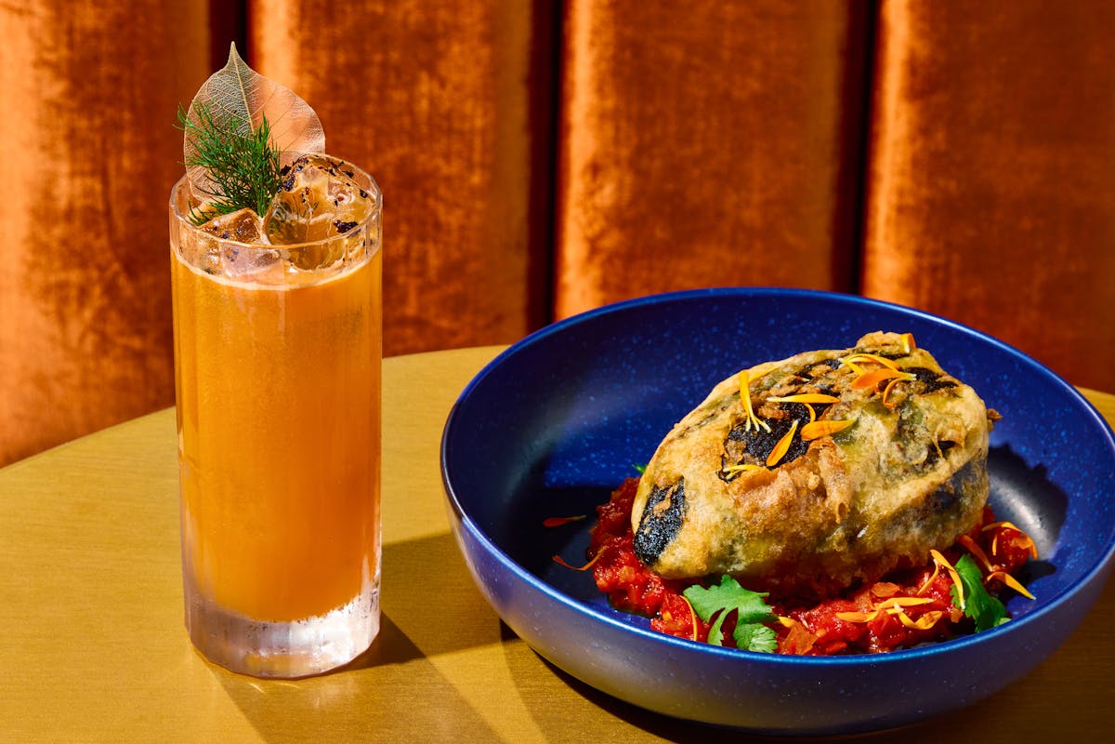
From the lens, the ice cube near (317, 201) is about 68cm away.
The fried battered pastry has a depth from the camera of 72cm.
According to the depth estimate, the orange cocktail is 68cm from the camera.
